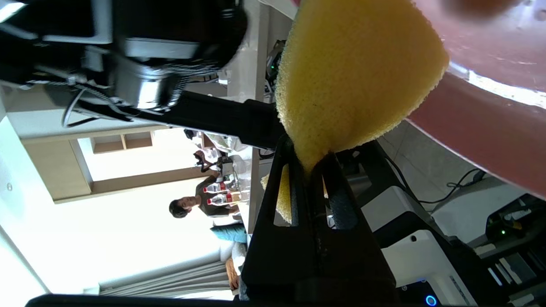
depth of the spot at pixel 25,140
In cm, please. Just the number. 286.4
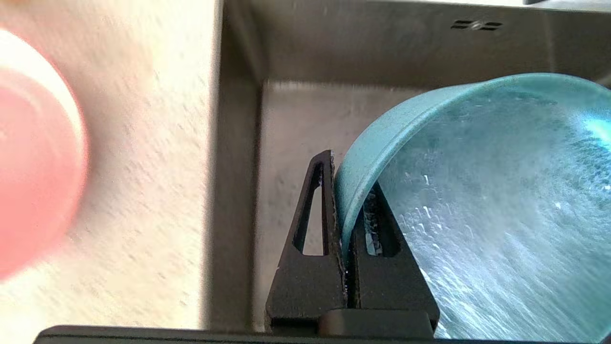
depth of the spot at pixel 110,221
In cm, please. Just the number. 24.3
